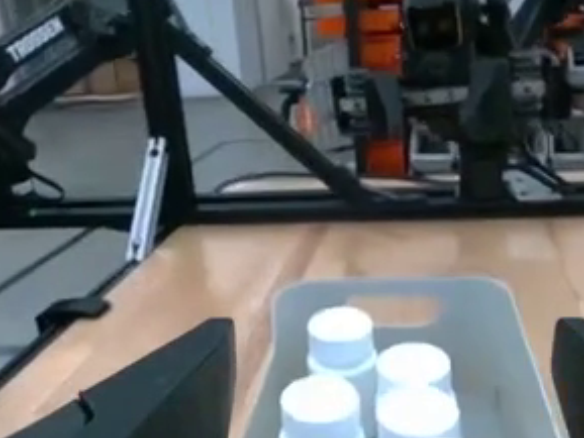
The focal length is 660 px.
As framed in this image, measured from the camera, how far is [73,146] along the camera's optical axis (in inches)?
199.39

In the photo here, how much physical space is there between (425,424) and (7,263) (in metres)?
3.157

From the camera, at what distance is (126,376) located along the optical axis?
0.082 meters

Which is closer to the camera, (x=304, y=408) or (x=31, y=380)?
(x=304, y=408)

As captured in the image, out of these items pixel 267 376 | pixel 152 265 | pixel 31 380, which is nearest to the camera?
pixel 267 376

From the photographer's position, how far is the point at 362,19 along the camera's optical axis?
8.397ft

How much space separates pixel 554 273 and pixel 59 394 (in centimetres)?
41.2

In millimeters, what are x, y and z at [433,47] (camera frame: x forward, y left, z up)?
(547, -119, 144)

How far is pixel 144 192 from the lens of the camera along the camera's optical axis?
0.732 metres

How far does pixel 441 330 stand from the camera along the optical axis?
0.391 metres

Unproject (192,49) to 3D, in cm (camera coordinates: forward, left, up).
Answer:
(73.2, 10.9, 18.7)

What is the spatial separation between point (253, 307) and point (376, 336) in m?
0.187

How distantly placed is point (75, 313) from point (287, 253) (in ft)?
0.702

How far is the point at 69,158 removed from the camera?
15.445ft

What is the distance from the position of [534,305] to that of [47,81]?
60.0 cm

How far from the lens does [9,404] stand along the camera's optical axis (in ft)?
1.490

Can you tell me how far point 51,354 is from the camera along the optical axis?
1.698 ft

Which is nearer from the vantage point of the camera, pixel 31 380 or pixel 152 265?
pixel 31 380

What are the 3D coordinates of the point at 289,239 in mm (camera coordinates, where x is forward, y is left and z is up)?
(714, 2, -22)

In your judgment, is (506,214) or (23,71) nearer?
(506,214)

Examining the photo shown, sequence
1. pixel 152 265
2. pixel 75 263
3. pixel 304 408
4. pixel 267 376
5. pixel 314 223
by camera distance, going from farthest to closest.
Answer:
pixel 75 263
pixel 314 223
pixel 152 265
pixel 267 376
pixel 304 408

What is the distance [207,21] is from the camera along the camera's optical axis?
16.302 ft

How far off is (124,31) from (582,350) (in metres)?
0.773
